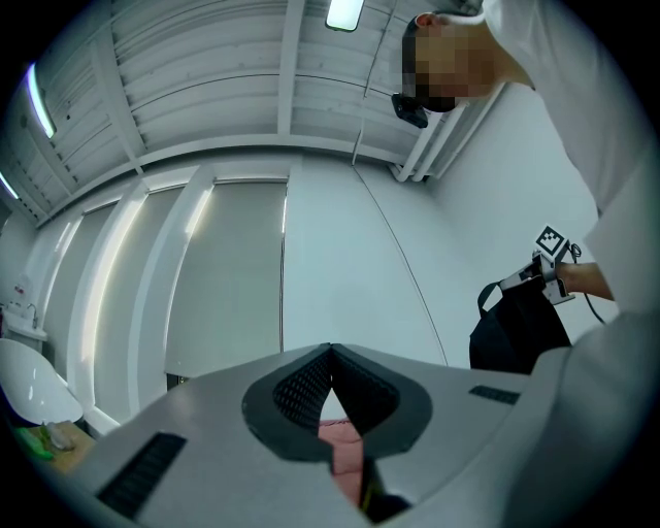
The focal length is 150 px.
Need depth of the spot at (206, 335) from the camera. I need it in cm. Roughly 70.5 cm from the viewpoint.
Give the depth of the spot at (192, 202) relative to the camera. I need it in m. Somewhere near 0.983 m.
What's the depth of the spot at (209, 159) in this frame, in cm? Depth: 115.2 cm.
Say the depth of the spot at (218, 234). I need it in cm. Depth: 101.6 cm.
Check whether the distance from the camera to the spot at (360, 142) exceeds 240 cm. No.
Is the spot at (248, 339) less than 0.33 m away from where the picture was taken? No.
